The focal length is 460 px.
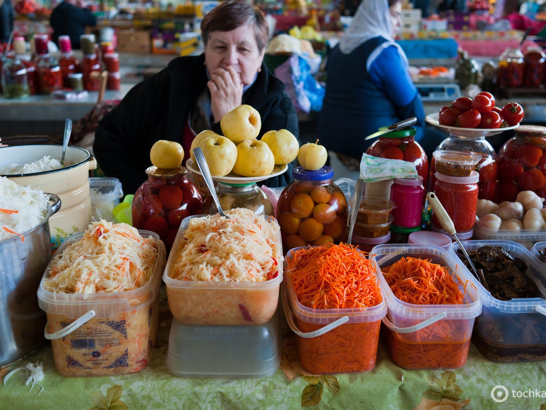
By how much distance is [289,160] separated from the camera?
1.52 meters

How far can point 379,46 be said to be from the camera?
355cm

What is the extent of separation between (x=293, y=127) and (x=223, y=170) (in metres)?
1.29

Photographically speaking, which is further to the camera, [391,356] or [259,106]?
[259,106]

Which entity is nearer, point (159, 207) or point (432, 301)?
point (432, 301)

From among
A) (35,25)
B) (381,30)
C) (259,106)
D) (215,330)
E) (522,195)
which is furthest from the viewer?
(35,25)

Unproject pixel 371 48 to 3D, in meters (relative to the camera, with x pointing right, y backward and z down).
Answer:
(0.77, -3.59, -1.22)

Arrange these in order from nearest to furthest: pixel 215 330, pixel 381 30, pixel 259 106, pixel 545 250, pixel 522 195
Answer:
pixel 215 330, pixel 545 250, pixel 522 195, pixel 259 106, pixel 381 30

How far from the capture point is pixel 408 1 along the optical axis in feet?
21.7

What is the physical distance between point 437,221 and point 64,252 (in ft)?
3.81

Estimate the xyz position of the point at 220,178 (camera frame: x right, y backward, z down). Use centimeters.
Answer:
(-16, -137, -8)

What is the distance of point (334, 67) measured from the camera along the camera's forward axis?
393cm

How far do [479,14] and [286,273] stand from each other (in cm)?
741

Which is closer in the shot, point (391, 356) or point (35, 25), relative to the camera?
point (391, 356)

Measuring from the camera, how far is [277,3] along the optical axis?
23.5 ft

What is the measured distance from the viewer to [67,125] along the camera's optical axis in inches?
62.4

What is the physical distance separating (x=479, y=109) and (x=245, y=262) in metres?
1.12

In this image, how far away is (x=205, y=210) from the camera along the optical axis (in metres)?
1.49

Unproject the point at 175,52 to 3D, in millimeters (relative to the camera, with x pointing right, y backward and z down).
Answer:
(-1210, -5704, -1895)

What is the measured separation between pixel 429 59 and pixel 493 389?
4.78 meters

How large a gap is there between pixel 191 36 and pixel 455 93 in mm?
3003

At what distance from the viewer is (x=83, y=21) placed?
643 cm
